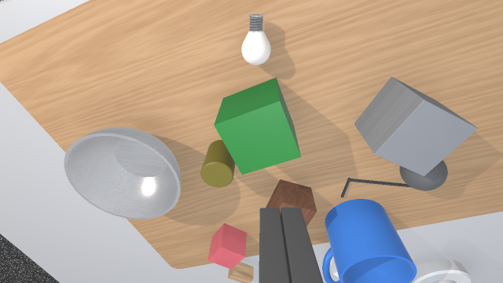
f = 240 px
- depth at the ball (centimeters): 24.8
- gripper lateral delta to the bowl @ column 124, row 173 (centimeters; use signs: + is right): -16.8
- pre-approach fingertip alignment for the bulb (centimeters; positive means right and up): -0.9, 6.2
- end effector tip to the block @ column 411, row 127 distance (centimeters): 14.9
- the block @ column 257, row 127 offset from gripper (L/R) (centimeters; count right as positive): -0.8
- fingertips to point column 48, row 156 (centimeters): 32.1
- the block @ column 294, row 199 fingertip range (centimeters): 17.2
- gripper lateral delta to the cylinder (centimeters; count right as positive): -4.6
